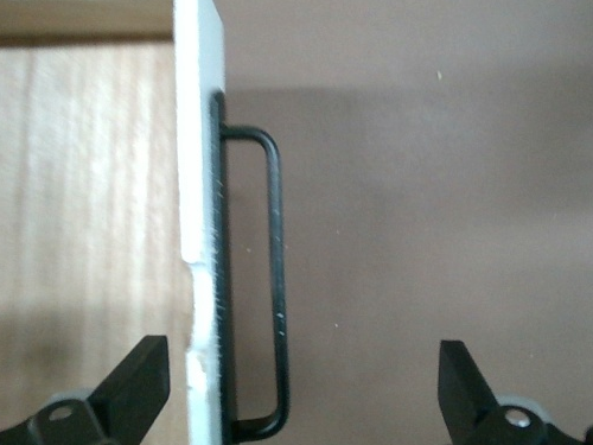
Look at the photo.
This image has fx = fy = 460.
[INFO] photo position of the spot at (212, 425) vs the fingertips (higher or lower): lower
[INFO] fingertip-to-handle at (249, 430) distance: 0.081 meters
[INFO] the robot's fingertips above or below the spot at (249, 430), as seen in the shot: above
